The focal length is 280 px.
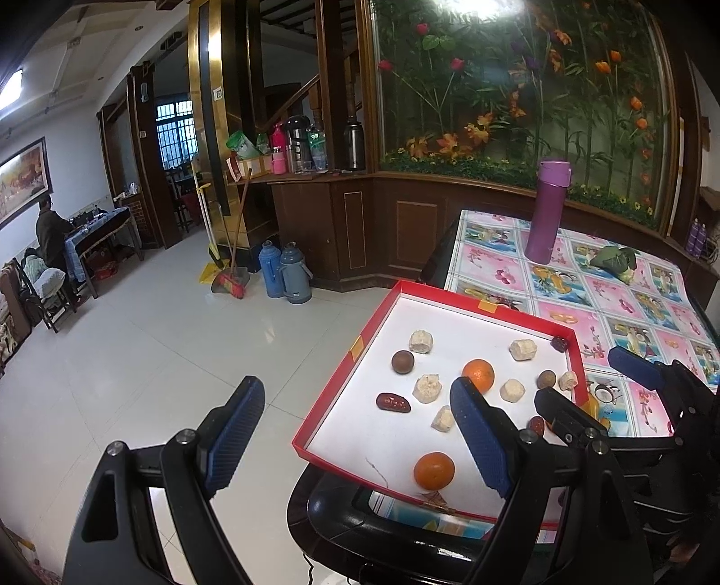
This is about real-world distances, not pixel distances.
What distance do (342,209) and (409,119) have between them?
648mm

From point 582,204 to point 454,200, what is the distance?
725 mm

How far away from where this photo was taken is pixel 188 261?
247.3 centimetres

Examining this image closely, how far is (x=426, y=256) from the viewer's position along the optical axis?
1582mm

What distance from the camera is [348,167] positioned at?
1.537 m

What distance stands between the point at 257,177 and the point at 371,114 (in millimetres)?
848

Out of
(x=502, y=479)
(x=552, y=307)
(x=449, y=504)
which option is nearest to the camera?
(x=502, y=479)

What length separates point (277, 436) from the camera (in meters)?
1.017

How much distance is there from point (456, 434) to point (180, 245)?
3623 millimetres

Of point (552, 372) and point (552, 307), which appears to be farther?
point (552, 307)

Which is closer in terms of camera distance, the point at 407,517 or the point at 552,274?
the point at 407,517

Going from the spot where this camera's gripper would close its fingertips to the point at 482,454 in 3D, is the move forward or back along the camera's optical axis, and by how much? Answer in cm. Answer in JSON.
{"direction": "back", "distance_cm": 5.1}

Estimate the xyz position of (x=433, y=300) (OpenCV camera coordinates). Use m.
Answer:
(0.104, -0.006, 0.373)

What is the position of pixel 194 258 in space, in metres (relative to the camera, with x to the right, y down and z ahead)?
(-1.688, -0.472, 2.501)

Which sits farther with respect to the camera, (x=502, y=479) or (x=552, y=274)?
(x=552, y=274)

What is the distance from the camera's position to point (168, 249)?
284.3 centimetres

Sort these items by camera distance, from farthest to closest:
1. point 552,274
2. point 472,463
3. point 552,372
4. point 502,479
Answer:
1. point 552,274
2. point 552,372
3. point 472,463
4. point 502,479

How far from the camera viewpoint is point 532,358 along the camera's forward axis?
29.1 cm

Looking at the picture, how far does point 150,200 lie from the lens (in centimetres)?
253.2

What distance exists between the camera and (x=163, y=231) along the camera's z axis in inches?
110.32

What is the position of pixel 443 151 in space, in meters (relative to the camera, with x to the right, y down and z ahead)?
(0.446, -0.797, 1.240)

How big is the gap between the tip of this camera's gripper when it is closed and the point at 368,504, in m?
0.139

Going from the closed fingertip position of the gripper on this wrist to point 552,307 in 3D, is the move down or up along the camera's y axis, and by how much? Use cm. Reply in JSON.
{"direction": "up", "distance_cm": 3.0}

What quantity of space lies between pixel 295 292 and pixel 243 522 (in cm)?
131.2

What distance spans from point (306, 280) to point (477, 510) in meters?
1.619

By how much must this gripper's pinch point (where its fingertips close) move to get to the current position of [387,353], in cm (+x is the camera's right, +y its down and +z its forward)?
(3.4, 2.1, 17.6)

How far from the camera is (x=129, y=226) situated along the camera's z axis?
249.7 centimetres
